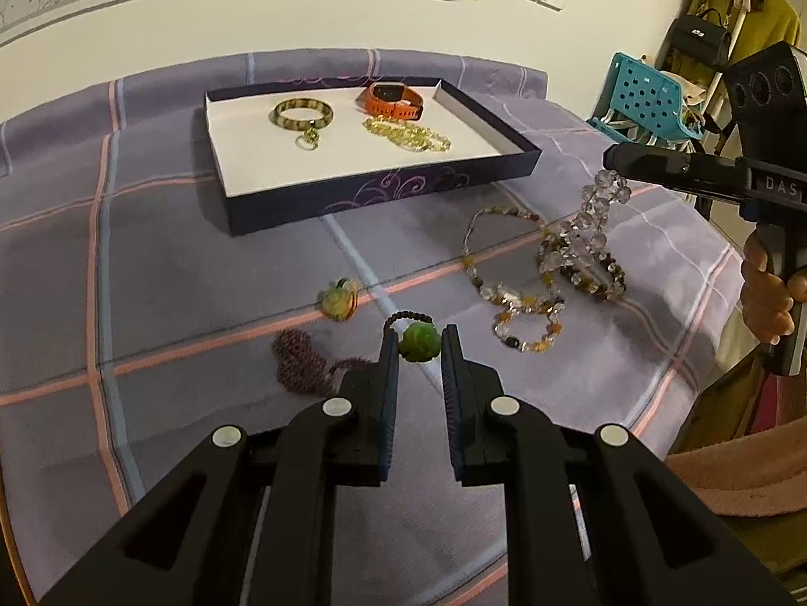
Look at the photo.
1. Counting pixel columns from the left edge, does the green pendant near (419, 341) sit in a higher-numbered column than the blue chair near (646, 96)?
no
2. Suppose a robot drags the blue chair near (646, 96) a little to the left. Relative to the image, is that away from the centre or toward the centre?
toward the centre
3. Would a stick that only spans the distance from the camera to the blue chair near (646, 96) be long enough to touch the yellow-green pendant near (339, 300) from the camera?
yes
